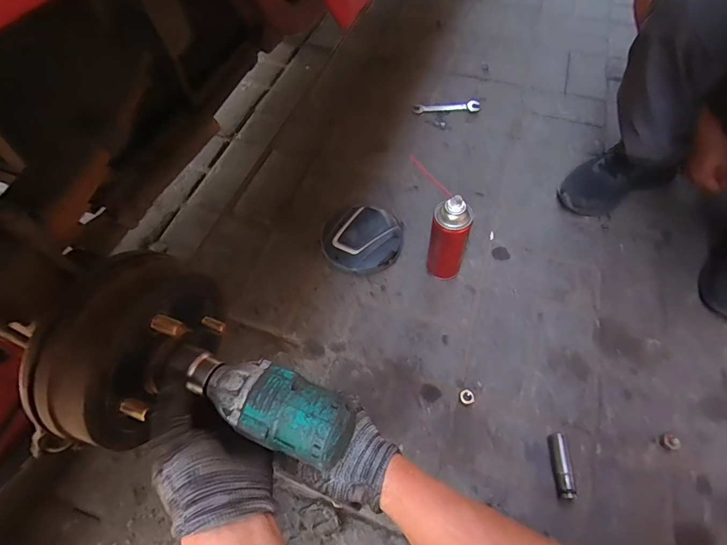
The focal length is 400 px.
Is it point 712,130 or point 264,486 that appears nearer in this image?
point 264,486

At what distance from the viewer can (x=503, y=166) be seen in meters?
0.857

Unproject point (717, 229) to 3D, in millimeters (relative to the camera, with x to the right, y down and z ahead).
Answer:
(627, -77, 701)

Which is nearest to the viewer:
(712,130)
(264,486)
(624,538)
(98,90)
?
(264,486)

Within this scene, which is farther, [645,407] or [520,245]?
[520,245]

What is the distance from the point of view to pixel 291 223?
0.770 m

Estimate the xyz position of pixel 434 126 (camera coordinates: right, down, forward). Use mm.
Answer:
(161, -333, 901)

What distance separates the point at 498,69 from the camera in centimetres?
99.9

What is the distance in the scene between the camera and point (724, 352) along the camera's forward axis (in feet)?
2.055

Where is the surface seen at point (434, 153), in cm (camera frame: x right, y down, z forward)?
(15.4, -25.7, 85.6)

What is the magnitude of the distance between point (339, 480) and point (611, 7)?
1.465 meters

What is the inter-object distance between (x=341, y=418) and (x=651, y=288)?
64.8 cm

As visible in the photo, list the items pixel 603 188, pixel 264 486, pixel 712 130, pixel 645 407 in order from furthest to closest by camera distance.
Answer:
pixel 603 188 > pixel 712 130 > pixel 645 407 > pixel 264 486

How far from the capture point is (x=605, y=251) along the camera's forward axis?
72.7 cm

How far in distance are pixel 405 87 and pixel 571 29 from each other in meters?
0.573

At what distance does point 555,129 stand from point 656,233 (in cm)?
31.2

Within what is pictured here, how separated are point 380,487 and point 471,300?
1.357 feet

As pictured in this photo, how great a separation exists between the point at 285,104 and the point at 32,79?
0.649 m

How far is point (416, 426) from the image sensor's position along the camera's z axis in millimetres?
573

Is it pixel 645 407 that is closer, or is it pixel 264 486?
pixel 264 486

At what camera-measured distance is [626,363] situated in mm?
615

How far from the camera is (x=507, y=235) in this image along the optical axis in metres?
0.744

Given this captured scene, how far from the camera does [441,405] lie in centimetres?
58.9
